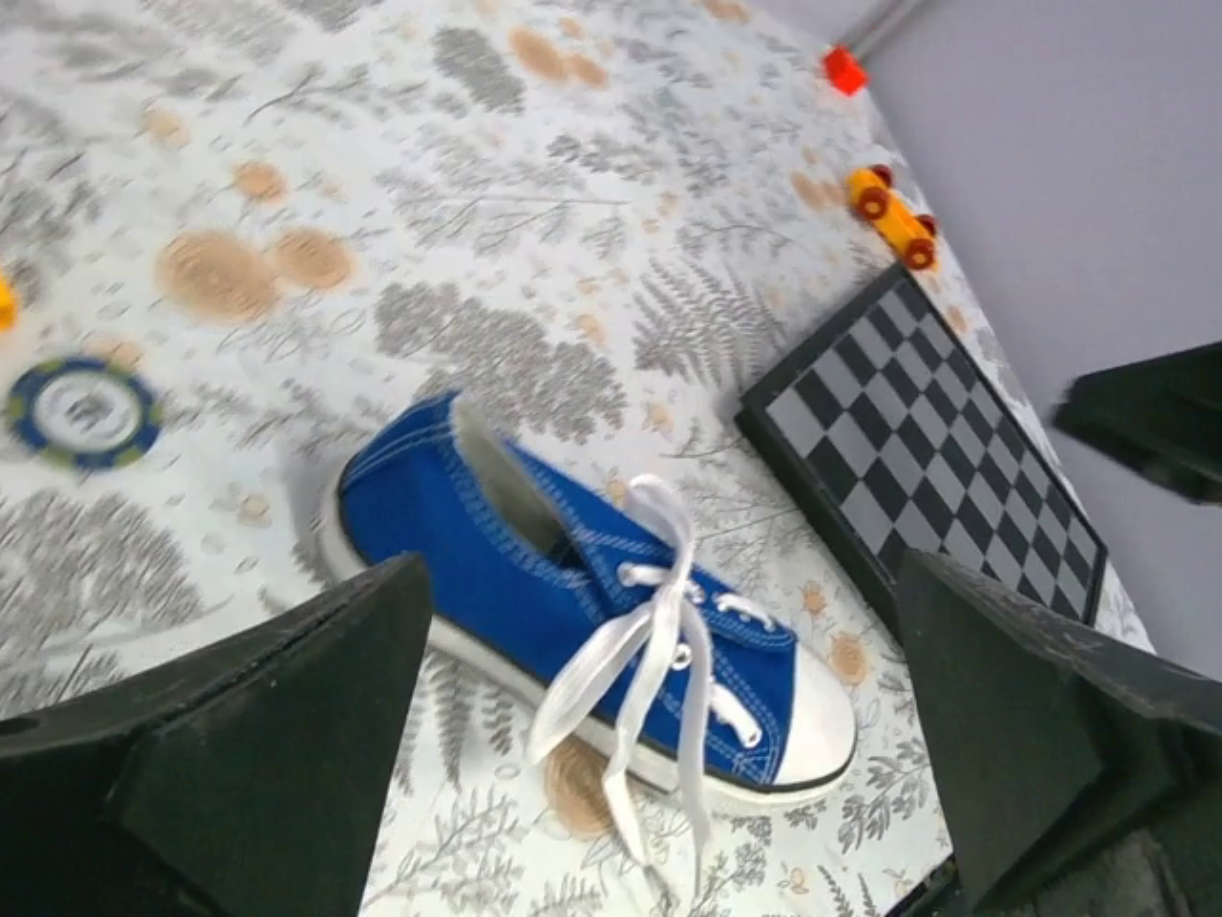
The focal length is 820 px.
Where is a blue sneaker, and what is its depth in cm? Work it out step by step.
Pixel: (653, 663)
Opposite edges: (523, 696), (689, 520)
Span in pixels = sqrt((689 - 523)^2 + (696 - 520)^2) = 242 px
Real span: about 9.0 cm
Distance = focal length * real span / span in pixels = 820 * 9.0 / 242 = 30.5 cm
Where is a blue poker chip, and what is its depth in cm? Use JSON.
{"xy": [81, 405], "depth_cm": 25.7}
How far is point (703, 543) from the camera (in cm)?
41.9
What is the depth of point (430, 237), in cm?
38.6
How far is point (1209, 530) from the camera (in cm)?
73.5
